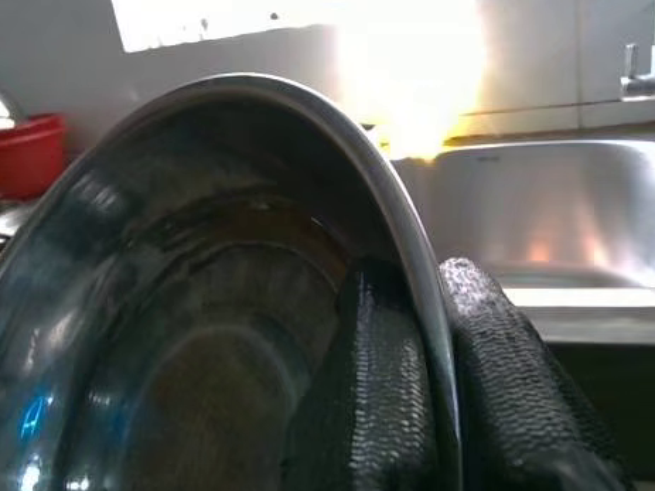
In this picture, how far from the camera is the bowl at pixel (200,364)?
16.2 cm
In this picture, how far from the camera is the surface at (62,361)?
18.0 cm
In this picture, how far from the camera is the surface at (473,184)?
71.8 cm
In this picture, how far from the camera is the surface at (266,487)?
13.4 cm
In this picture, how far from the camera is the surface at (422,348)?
7.0 cm
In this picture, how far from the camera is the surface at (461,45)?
73.9 cm
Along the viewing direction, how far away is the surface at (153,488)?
15.8 cm
